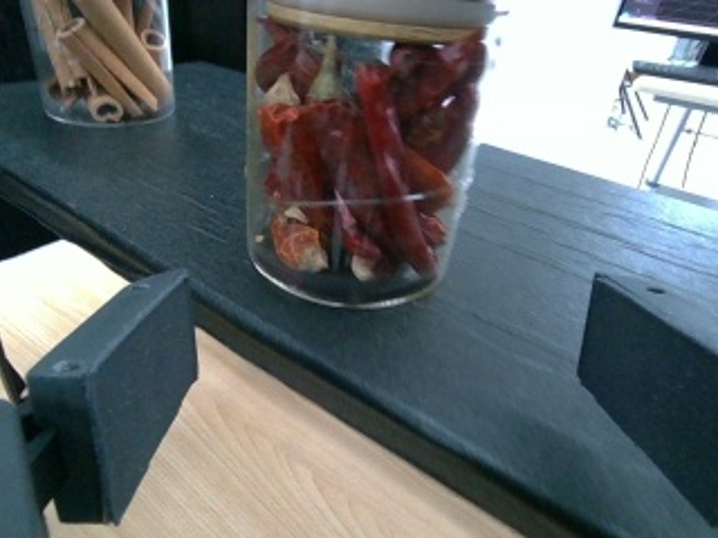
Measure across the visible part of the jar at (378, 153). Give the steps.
Actual span ~ 5.9 cm
Edges: (247, 153), (472, 153)
Span in the image = 472 - 247 = 225 px
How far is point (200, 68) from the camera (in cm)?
36.1
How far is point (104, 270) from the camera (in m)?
0.503
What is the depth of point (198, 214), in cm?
17.2
